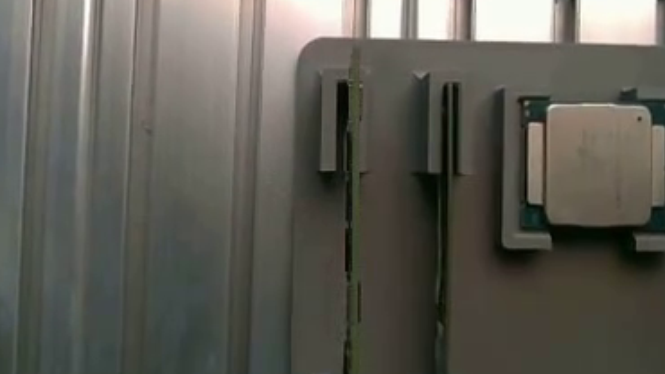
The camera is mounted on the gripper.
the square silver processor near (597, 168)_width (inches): 1.7
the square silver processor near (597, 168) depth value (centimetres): 24.4
